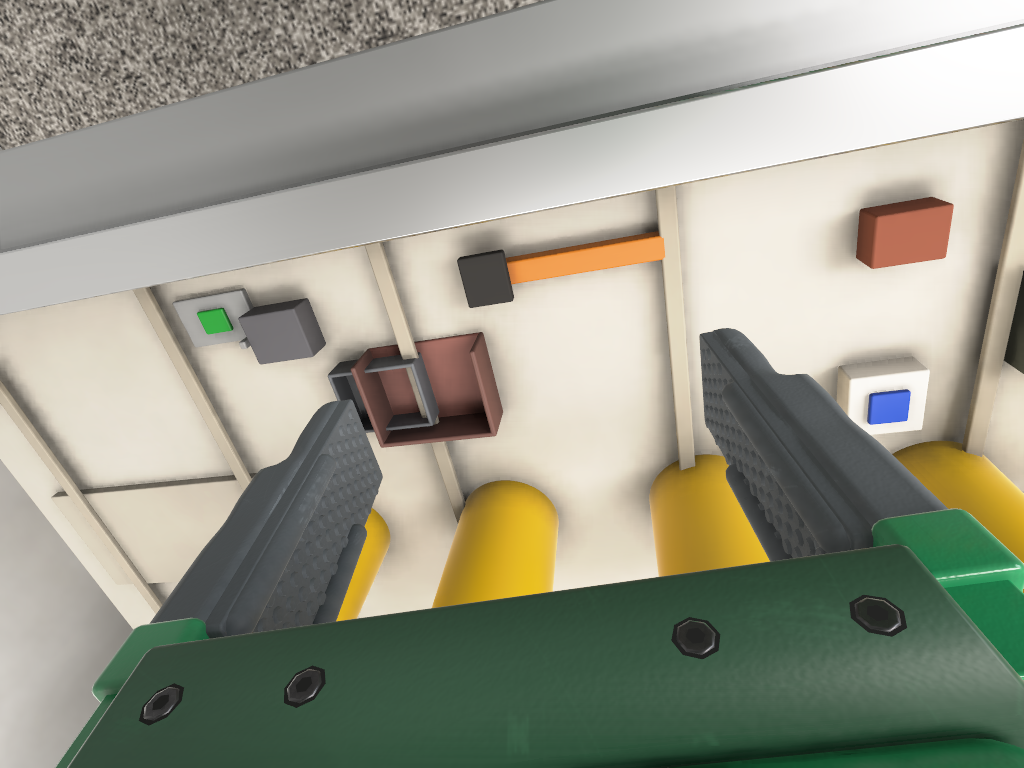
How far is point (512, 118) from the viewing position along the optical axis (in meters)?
0.32

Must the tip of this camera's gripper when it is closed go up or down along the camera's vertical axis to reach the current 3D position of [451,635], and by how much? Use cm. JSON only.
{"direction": "down", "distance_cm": 2.2}

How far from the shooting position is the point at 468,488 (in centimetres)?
60.8

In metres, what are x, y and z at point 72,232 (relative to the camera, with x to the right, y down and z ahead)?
(-0.317, -0.109, 0.392)

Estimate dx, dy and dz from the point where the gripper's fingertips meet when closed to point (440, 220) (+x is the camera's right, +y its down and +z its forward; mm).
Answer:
(-46, -101, 158)

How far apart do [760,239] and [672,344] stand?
0.11m

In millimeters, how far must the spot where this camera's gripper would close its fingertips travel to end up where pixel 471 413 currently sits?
403

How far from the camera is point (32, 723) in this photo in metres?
1.28

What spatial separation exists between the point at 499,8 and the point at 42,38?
104.0 cm

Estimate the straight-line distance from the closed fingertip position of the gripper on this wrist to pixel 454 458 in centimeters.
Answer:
44.8

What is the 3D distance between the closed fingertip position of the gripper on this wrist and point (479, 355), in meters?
0.34

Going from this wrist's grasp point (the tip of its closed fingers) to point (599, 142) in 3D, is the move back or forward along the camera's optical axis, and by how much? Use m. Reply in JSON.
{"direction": "forward", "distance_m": 0.127}

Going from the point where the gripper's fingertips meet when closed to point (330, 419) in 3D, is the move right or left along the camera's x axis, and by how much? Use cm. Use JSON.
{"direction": "left", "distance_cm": 5.3}

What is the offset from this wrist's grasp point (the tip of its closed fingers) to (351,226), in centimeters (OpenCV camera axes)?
(-9.9, -10.0, 16.7)

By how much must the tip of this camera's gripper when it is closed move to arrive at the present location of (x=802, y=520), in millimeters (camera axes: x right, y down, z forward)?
(44, 16, -61)

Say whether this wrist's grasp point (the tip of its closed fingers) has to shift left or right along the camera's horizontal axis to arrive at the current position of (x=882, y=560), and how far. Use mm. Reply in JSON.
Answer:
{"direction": "right", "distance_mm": 36}

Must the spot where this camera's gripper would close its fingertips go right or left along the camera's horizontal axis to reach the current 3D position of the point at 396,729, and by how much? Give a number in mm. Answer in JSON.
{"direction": "left", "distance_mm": 16}

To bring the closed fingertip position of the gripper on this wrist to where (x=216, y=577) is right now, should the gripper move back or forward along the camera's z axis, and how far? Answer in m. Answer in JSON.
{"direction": "back", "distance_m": 0.058}

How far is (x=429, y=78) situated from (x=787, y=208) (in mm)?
289

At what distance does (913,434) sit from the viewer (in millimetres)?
503
